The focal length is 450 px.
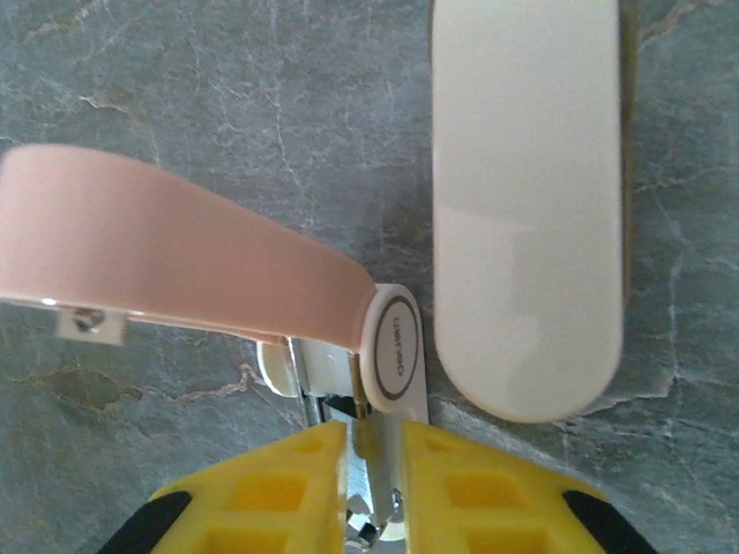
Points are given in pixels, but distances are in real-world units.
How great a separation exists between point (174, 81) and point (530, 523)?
0.132 metres

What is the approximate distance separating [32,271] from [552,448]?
96 mm

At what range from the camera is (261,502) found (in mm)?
72

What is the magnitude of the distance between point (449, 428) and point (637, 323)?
0.155ft

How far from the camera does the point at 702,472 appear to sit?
0.083 meters

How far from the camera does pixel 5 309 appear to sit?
19.5 cm

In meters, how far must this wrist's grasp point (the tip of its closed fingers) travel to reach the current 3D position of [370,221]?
0.049

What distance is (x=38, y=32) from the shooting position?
0.148 m

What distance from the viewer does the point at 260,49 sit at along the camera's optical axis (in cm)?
11.0

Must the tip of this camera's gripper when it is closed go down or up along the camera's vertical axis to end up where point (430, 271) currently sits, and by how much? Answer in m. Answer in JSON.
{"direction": "up", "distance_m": 0.036}

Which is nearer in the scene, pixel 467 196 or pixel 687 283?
pixel 467 196

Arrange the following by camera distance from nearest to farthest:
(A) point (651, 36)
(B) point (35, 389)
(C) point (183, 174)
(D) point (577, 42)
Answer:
(D) point (577, 42)
(A) point (651, 36)
(C) point (183, 174)
(B) point (35, 389)

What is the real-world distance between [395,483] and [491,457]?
0.035 m

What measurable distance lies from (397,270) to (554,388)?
57 mm

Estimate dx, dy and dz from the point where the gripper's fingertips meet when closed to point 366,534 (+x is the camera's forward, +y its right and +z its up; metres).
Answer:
(0.007, -0.002, -0.024)

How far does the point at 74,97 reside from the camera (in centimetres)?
14.6

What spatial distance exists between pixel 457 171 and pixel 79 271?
0.145 feet

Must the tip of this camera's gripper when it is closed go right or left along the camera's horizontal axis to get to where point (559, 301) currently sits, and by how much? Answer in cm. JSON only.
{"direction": "right", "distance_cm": 2.1}

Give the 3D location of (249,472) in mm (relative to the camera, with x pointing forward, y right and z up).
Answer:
(70, -19, -31)

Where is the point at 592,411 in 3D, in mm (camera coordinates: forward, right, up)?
(90, 44, -28)

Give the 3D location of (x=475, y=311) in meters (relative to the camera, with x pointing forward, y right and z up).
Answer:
(0.056, 0.012, -0.005)

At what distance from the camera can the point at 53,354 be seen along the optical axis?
184 mm

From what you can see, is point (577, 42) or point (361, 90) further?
point (361, 90)

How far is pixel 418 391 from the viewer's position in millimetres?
101

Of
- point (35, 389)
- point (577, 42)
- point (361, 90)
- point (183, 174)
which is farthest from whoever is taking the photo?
point (35, 389)

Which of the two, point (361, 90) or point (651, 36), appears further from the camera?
point (361, 90)

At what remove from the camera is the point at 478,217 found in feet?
0.183
